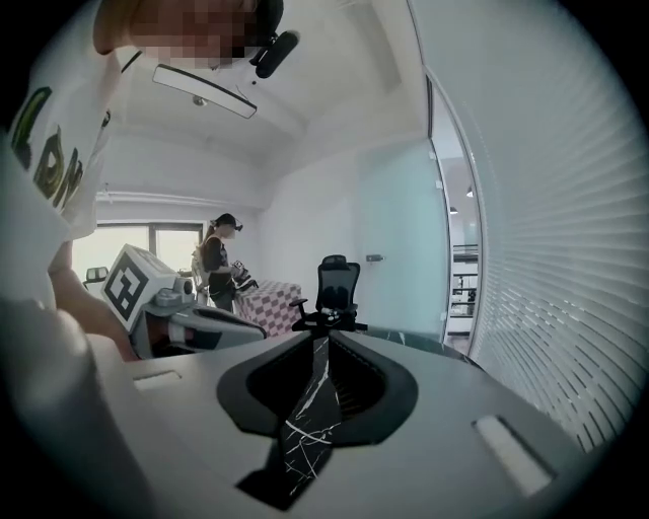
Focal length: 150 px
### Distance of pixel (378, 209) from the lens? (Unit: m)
Looks like 1.681 meters.

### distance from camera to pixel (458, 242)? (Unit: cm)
Depth: 420.2 centimeters.

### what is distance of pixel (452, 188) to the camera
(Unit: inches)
The depth is 69.3 inches.

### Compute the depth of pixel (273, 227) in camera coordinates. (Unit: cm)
It's roughly 268.6 centimeters from the lens.

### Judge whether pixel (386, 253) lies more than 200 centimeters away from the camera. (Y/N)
N

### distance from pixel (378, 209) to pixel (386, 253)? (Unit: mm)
Approximately 527 millimeters.

